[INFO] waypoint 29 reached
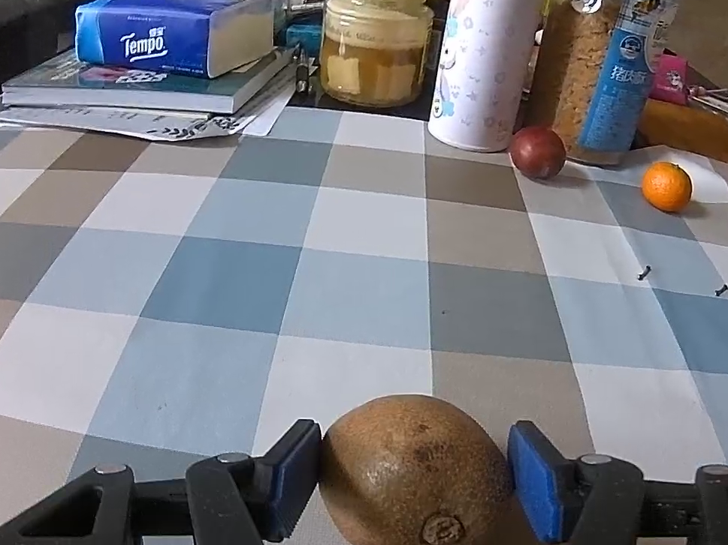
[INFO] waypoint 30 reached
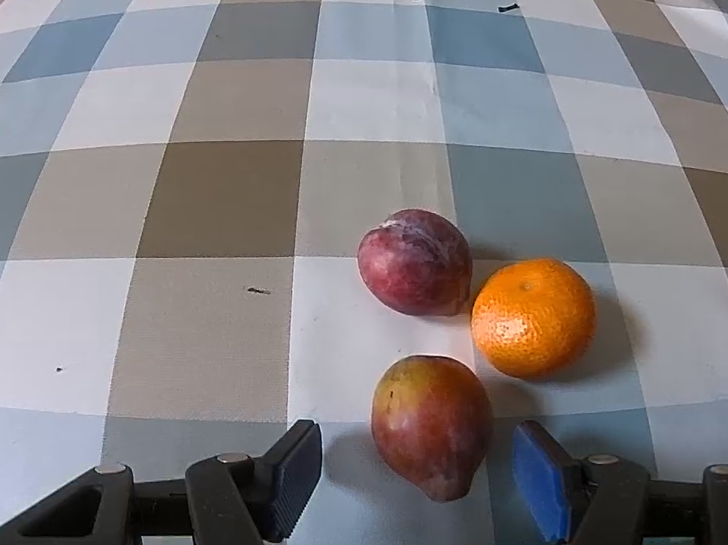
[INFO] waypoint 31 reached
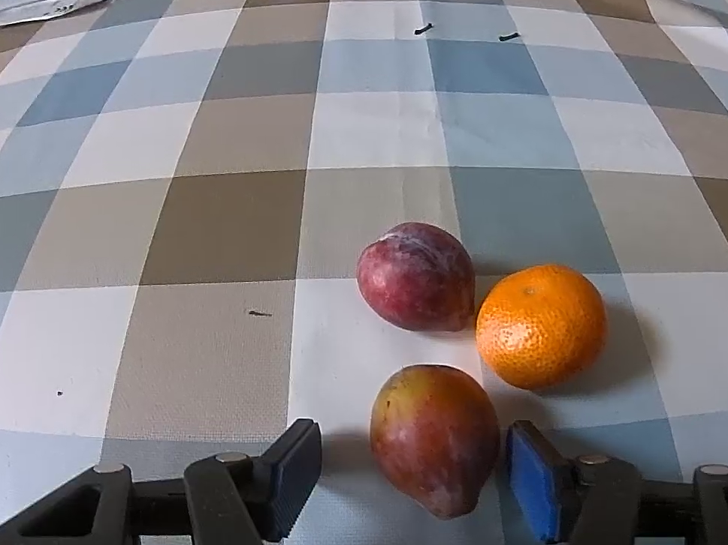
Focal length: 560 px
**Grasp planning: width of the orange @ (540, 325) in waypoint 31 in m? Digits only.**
0.042

